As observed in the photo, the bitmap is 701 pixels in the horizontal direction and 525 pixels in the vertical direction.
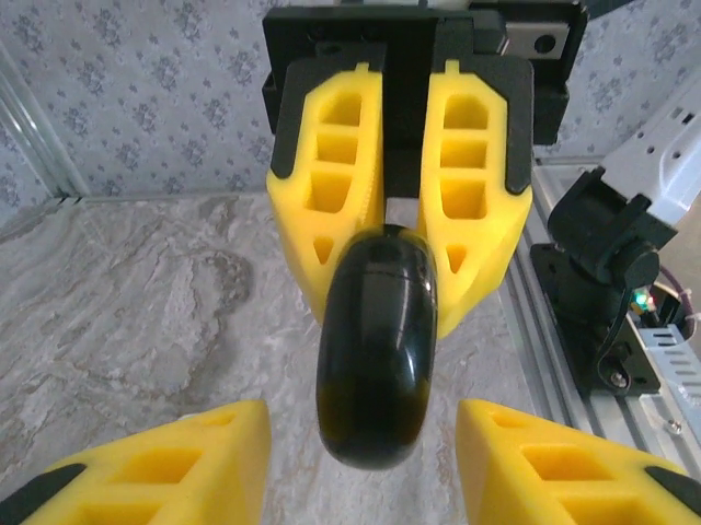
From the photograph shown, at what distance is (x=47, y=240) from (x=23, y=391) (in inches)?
10.69

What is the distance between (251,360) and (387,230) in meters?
0.389

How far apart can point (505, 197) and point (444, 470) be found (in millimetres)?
310

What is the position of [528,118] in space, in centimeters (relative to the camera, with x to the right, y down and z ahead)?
(4.2, -3.5, 10.4)

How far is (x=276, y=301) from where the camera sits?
0.496m

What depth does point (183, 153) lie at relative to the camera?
0.714 meters

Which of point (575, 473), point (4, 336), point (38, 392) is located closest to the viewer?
point (575, 473)

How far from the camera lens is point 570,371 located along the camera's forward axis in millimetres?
406

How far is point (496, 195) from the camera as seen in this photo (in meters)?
0.098

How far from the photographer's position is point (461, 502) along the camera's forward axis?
12.86 inches

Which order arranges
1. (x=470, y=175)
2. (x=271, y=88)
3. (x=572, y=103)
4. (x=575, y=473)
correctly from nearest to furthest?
(x=575, y=473)
(x=470, y=175)
(x=271, y=88)
(x=572, y=103)

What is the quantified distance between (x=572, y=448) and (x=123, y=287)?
0.566 metres

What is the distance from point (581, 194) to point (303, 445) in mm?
322

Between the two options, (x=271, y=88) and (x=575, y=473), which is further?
(x=271, y=88)

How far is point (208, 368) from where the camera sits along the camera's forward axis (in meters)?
0.435

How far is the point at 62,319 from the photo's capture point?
498 mm

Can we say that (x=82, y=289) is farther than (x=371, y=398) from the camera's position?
Yes

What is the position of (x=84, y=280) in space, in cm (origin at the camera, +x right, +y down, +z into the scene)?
(-34.7, 2.2, 54.5)

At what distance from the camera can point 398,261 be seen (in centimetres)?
7.3

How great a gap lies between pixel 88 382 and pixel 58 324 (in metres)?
0.107

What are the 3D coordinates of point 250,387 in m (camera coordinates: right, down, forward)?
(-0.102, 0.120, 0.414)

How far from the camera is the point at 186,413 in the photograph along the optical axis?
1.306 ft
